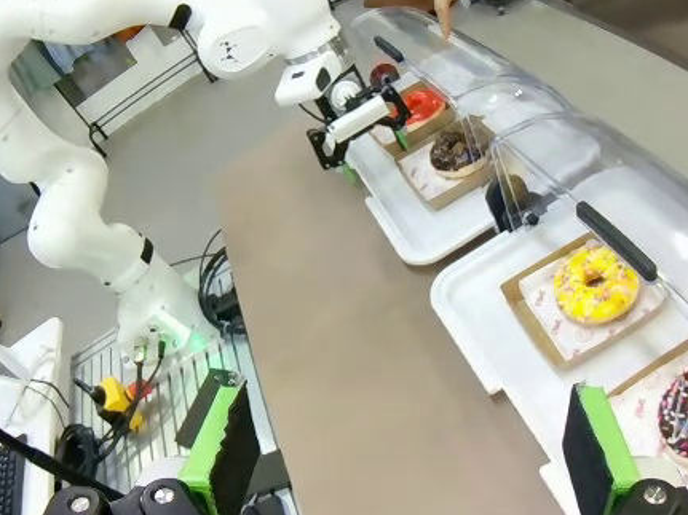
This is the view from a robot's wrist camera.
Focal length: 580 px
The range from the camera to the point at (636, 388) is 50.1 centimetres.
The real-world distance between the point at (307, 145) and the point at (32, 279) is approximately 290.6 centimetres.
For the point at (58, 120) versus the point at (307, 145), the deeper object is the point at (58, 120).
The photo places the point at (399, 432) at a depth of 60.9 centimetres.
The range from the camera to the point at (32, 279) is 326.2 centimetres.
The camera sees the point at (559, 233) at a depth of 64.3 centimetres.
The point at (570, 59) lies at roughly 233.5 centimetres from the camera.
